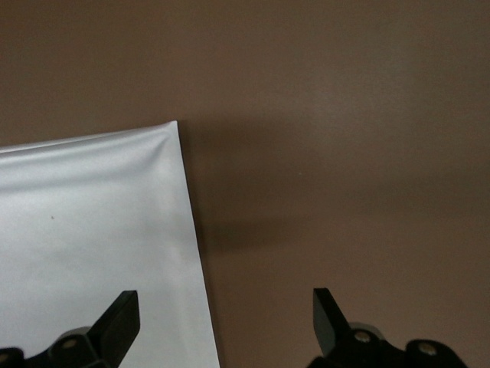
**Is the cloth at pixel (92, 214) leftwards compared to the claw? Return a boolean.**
true

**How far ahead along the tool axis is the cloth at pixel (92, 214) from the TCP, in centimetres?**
14.4 centimetres

